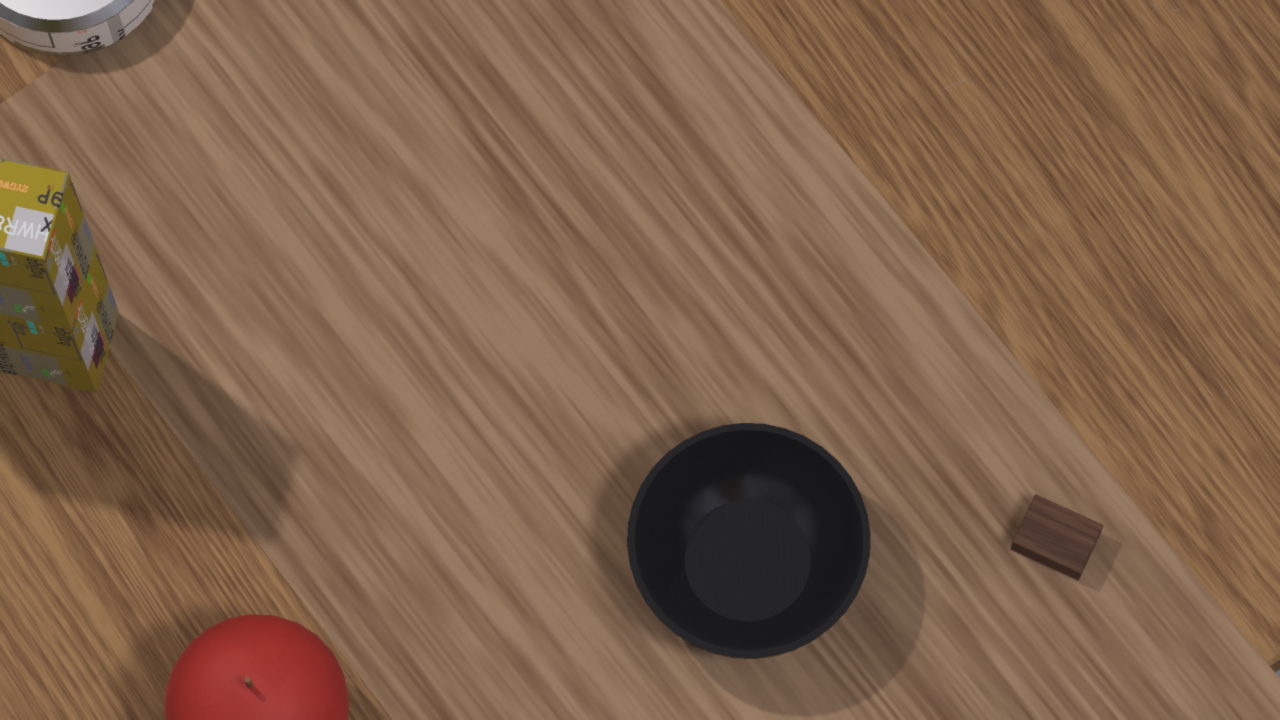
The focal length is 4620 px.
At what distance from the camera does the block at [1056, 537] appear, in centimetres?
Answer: Roughly 187 cm
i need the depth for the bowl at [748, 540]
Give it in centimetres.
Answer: Roughly 188 cm
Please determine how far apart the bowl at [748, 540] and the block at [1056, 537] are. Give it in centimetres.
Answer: Roughly 12 cm
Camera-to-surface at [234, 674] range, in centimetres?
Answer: Roughly 180 cm
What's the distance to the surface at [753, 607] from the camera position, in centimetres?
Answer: Roughly 187 cm
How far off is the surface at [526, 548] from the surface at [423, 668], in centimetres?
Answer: Roughly 7 cm
